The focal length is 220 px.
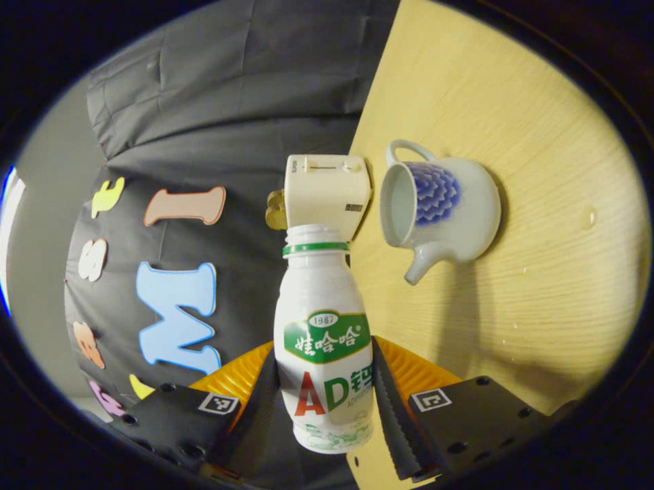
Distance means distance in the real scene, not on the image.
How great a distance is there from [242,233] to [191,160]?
0.417 m

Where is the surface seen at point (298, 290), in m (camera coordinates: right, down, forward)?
(-0.014, 0.026, 0.105)

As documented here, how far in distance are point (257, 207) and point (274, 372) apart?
57.9 cm

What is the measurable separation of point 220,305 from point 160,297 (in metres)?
0.207

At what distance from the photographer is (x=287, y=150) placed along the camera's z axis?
25.19 inches

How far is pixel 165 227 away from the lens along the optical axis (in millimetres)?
557

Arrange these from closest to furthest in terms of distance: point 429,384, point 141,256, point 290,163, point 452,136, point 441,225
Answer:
1. point 429,384
2. point 441,225
3. point 452,136
4. point 290,163
5. point 141,256

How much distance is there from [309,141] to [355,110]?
19.3 centimetres

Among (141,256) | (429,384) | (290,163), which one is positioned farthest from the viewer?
(141,256)

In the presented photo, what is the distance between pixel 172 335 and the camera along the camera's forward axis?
0.453 m

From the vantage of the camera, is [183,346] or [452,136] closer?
[452,136]

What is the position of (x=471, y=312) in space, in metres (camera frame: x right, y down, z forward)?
(0.106, 0.056, 0.127)

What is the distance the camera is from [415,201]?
0.095 meters

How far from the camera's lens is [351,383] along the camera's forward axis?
0.089 m

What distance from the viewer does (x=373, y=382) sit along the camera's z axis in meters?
0.098

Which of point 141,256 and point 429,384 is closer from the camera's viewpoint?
point 429,384

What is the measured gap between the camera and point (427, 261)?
0.109 meters

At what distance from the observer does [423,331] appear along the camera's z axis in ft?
0.624

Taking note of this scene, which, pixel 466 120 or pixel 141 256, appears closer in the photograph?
pixel 466 120

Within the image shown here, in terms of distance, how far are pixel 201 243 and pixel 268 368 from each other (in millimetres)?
576

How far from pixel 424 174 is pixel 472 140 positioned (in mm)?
82

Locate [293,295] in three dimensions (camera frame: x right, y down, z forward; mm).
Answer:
(-17, 28, 105)

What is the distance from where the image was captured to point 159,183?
61.0 centimetres
